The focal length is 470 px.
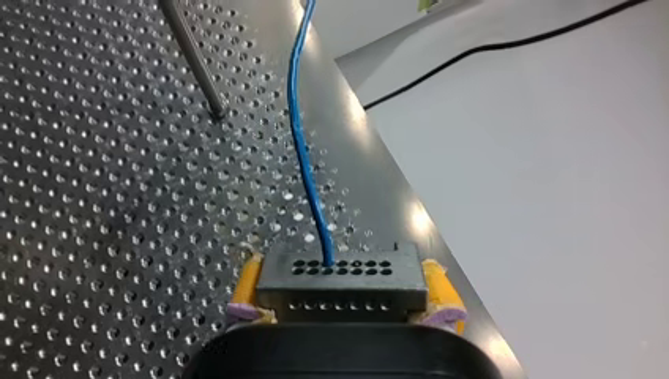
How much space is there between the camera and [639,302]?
0.996 metres

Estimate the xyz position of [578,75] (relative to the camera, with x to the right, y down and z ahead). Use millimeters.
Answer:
(619, -327, 1221)

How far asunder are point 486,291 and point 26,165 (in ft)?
2.845

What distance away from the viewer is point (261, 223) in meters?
0.381

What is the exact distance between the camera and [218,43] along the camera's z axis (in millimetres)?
442

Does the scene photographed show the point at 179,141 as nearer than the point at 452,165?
Yes

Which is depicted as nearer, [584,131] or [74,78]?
[74,78]

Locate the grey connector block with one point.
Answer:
(341,277)

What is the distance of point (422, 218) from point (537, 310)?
0.736 m

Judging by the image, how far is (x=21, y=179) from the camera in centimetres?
39.8

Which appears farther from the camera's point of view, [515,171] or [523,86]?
[523,86]

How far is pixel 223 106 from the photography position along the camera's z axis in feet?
1.335

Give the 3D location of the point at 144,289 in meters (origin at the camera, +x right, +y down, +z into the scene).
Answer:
(-0.146, 0.066, 0.362)

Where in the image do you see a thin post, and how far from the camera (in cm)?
[194,54], 34.4 cm

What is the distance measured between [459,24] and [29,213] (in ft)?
3.882

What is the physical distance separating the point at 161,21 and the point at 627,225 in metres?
1.042

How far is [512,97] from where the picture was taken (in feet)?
3.950

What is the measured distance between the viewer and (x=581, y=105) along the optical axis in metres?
1.188

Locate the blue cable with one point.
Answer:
(298,135)

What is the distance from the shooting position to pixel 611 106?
1.185 m
